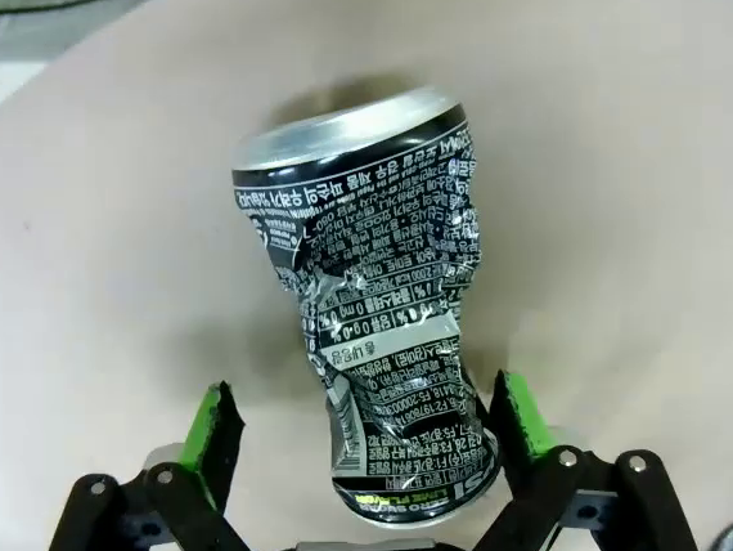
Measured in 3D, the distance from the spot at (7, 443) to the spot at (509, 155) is 25.5 centimeters.
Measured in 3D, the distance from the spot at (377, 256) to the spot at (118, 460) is 15.5 centimeters.
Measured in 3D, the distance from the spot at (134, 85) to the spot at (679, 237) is 17.2 centimeters.
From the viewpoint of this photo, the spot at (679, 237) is 12.6 centimeters away.
